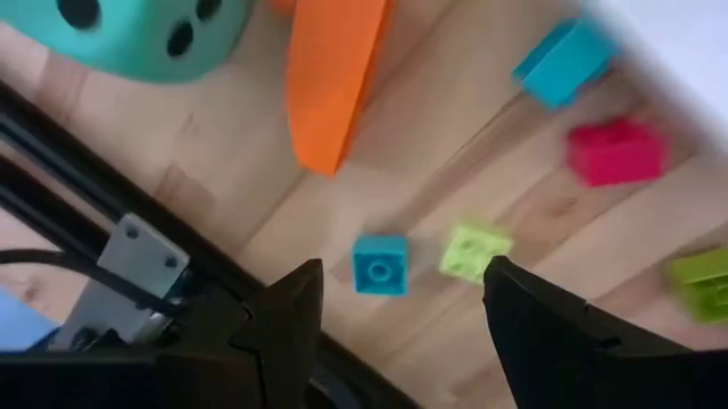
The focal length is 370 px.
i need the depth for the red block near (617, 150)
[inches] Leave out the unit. 6.4
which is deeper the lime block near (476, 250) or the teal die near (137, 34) lime block
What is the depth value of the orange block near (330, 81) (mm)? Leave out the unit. 173
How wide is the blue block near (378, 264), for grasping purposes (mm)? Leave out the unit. 34
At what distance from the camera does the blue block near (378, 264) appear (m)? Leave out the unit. 0.223
